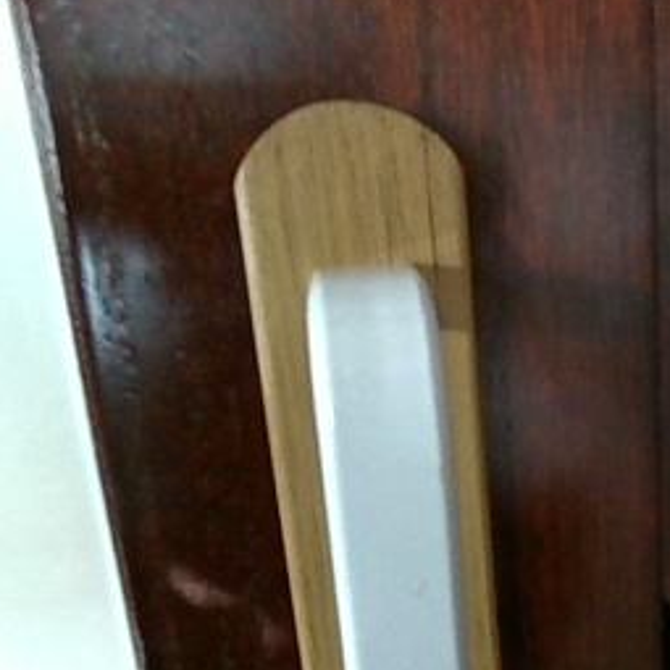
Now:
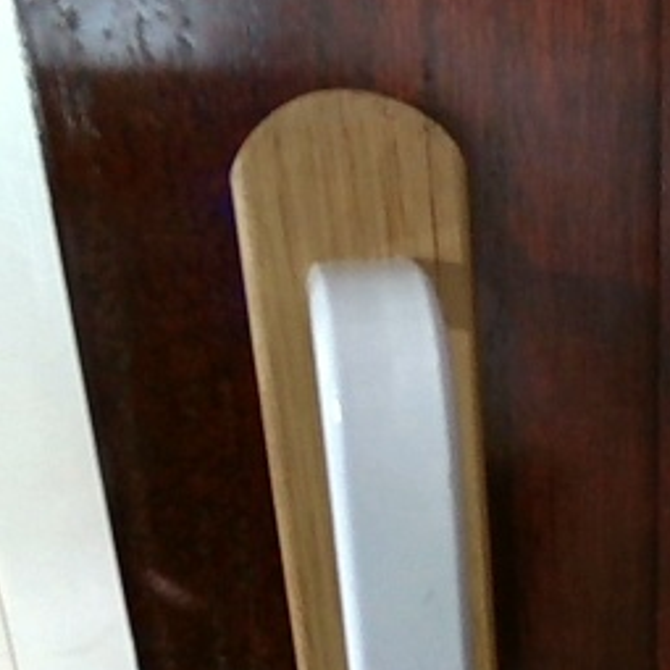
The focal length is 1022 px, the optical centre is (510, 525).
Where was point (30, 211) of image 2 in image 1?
[20, 253]
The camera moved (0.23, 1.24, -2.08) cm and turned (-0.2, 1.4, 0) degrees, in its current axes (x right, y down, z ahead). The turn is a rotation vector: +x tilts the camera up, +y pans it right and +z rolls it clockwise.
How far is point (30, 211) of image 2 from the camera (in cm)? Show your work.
In image 1: (20, 253)
Lens distortion: small
Without the rotation = (20, 253) rotated by (0.2, -1.4, 0) degrees = (-12, 246)
Disparity in x = -12 - 30 = -42 px
Pixels from centre = -12 - 510 = -522 px
Depth = (focal length * move right - pixels from centre * move ahead) / disparity = (1022 * 0.23 - (-522) * (-2.08)) / (-42) = (235.06 - 1085.76) / (-42) = -850.7 / (-42) = 20.3 cm
